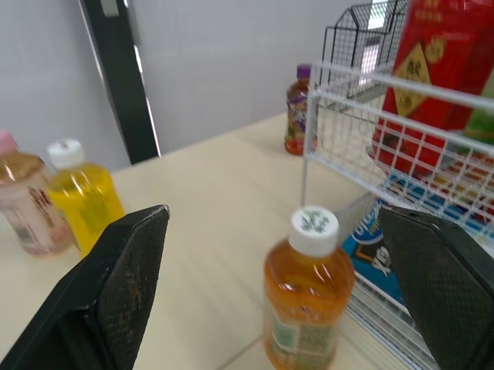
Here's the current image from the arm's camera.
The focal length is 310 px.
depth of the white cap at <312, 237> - 18 cm.
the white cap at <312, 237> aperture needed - 3 cm.
